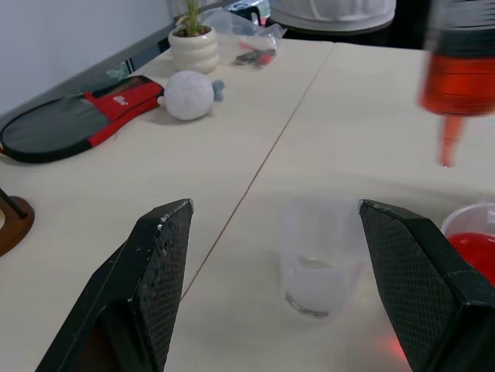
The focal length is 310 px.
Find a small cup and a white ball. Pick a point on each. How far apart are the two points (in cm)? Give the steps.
Small cup: at (319, 256), depth ≈ 29.8 cm
White ball: at (187, 94), depth ≈ 46.3 cm
Difference in the image plane ≈ 26.3 cm
Depth difference = 46.3 - 29.8 = 16.5 cm
Distance = sqrt(difference in the image plane^2 + depth difference^2) = sqrt(26.3^2 + 16.5^2) = 31.0 cm
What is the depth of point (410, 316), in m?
0.072
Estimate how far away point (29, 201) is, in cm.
38.5
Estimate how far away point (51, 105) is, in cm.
53.3
